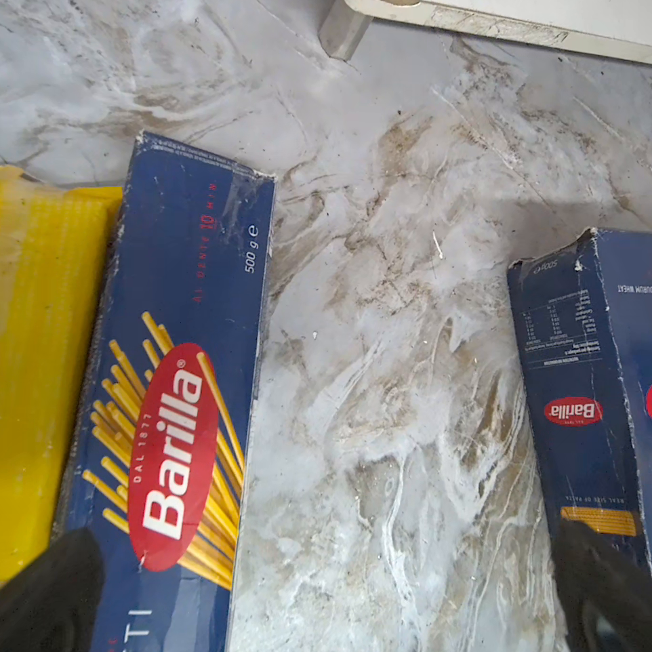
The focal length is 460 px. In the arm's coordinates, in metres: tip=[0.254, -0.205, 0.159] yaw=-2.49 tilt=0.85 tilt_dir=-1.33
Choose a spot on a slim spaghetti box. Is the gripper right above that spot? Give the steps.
Slim spaghetti box: at (154, 475)
Going straight down, the gripper lands at: (222, 492)
Offset right in the picture: about -0.028 m
Offset up in the picture: about 0.008 m
Picture right, in the arm's axes = (cos(yaw), sin(yaw)) = (cos(-2.49), sin(-2.49)) = (-0.795, -0.606)
Picture up, in the arm's axes = (-sin(yaw), cos(yaw)) = (0.606, -0.795)
Move = offset right * picture right + offset up * picture up = -0.028 * (-0.795, -0.606) + 0.008 * (0.606, -0.795) = (0.027, 0.011) m
Goal = tip + move = (0.254, -0.205) + (0.027, 0.011) = (0.281, -0.194) m
Distance to move = sqrt(0.027^2 + 0.011^2) = 0.029 m
Lined up (within 0.02 m)? 0.029 >= 0.02, so no
